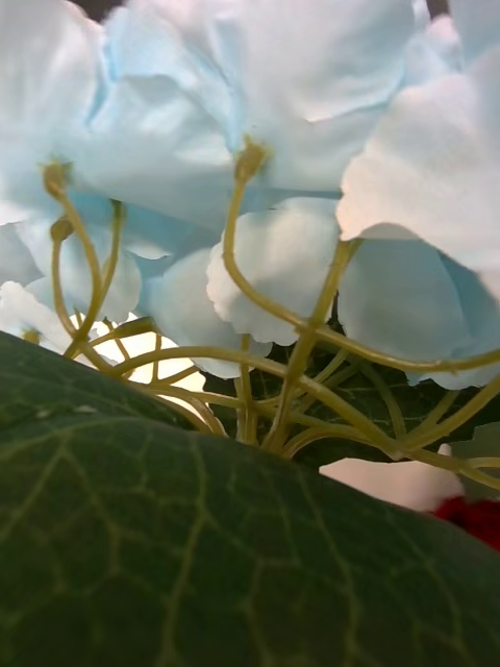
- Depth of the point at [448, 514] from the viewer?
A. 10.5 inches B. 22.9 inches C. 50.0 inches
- A
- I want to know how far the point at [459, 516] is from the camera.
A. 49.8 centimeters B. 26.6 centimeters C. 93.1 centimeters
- B
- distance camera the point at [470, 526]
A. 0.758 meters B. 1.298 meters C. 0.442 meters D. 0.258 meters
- D
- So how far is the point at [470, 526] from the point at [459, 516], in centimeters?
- 0.9 centimeters
